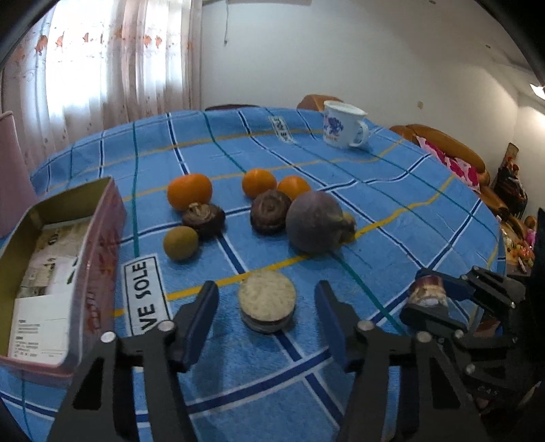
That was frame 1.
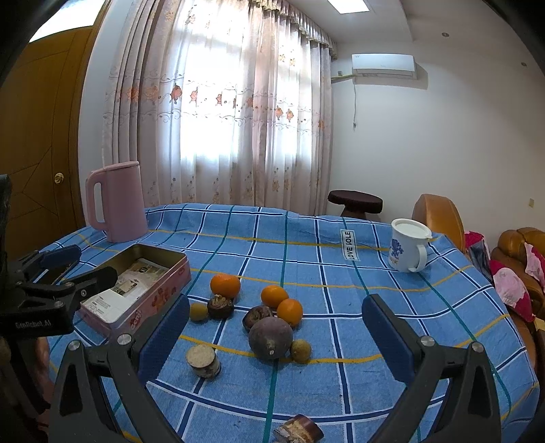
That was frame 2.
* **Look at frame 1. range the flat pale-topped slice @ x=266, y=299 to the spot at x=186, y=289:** 64 mm
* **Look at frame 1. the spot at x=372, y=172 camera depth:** 323 mm
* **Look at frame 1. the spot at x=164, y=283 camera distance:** 138 mm
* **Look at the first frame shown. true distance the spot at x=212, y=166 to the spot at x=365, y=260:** 240 mm
